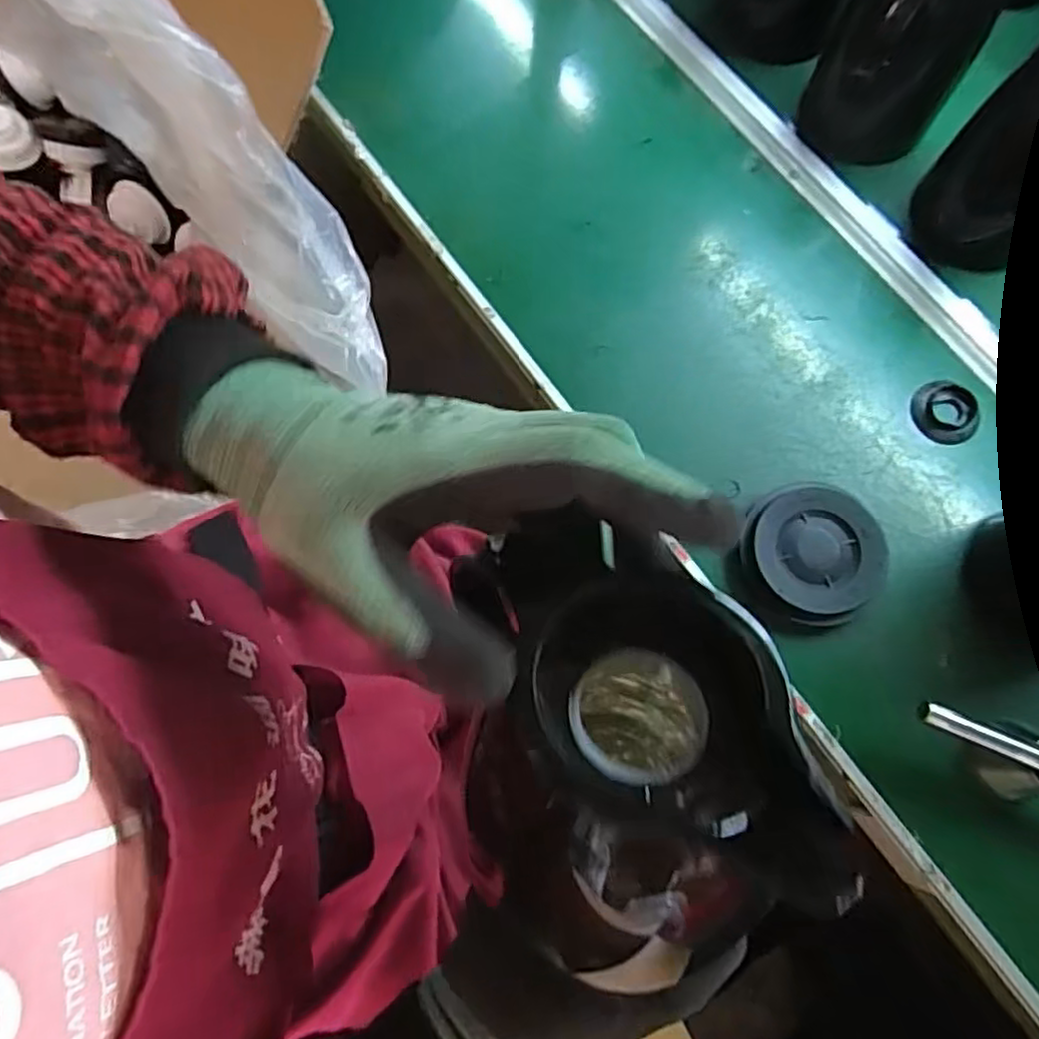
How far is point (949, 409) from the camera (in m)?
0.619
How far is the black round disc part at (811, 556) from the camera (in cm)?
58.4
